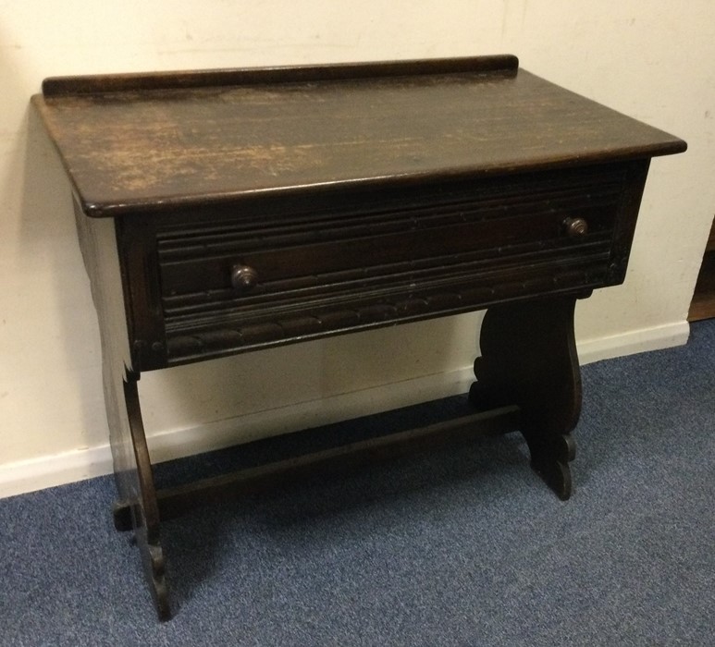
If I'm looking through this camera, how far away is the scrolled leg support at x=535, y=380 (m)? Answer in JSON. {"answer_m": 2.23}
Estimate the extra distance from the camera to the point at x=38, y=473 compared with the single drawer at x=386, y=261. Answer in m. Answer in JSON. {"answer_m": 0.47}
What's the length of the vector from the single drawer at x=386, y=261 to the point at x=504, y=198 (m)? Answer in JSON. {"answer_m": 0.19}
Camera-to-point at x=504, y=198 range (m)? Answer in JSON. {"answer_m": 1.73}
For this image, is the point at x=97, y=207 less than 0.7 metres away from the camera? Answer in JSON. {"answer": false}
